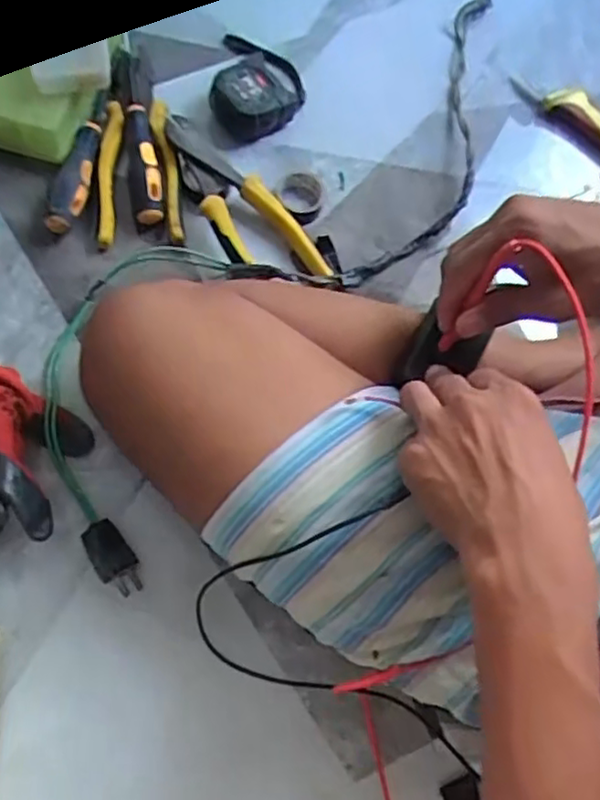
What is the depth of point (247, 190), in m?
0.527
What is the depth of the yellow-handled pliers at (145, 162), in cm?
55.1
